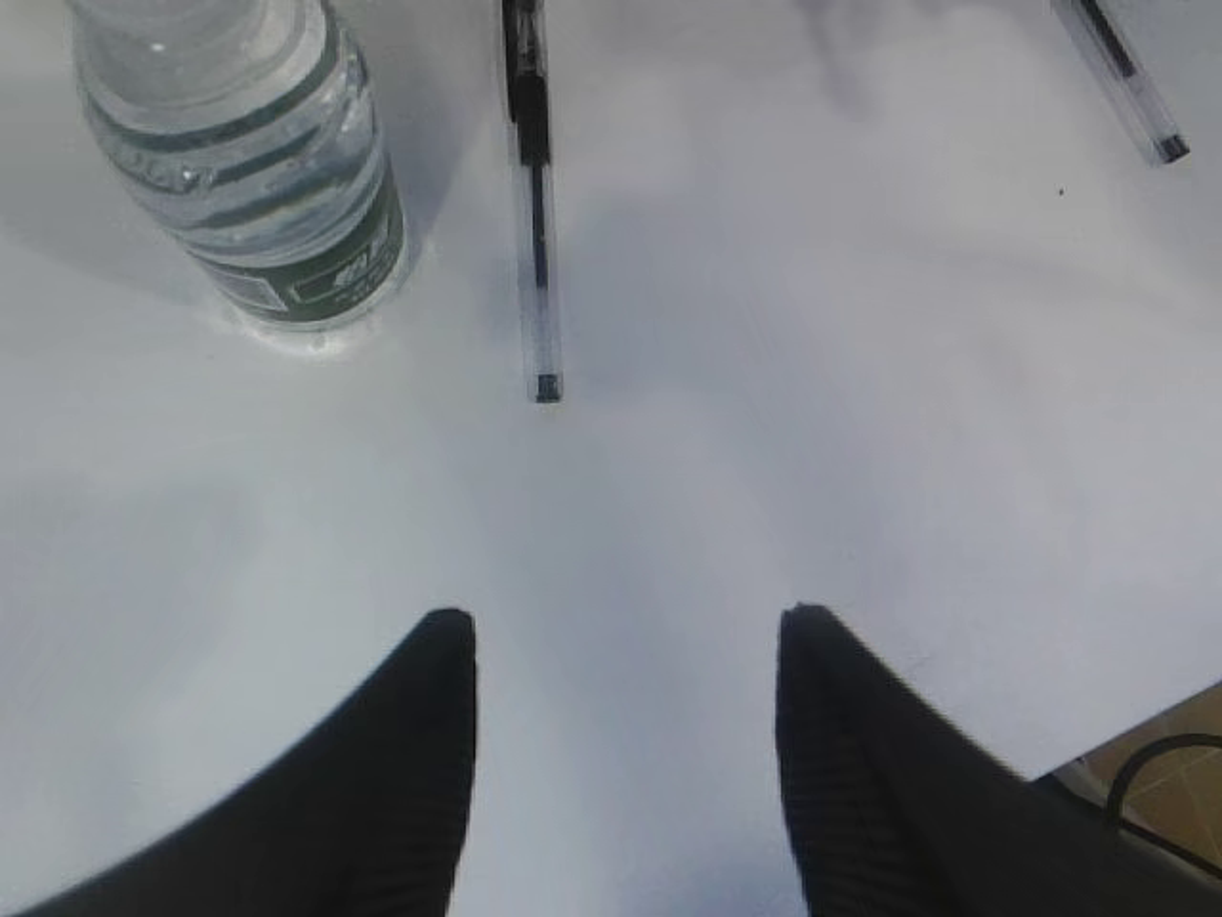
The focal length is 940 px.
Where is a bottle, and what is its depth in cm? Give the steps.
Pixel: (260, 165)
Edges: (125, 181), (378, 123)
Apparent size = √((378 - 125)² + (181 - 123)²) = 260 px
Actual size ≈ 5.5 cm
Distance from the camera = focal length × actual size / apparent size = 940 × 5.5 / 260 = 19.9 cm
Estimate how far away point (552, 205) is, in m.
0.327
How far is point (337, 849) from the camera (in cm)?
6.9
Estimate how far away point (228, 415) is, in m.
0.301
